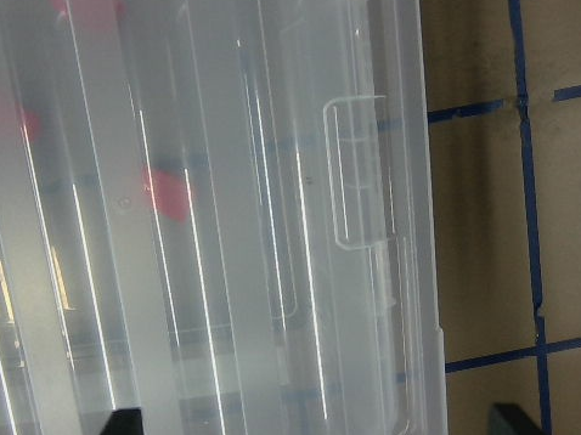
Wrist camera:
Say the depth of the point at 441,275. 53.0 cm
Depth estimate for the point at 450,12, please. 48.3 cm
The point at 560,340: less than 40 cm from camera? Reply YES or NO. NO
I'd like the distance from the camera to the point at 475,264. 53.0 cm
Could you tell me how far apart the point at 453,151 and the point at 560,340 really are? 21.8 cm
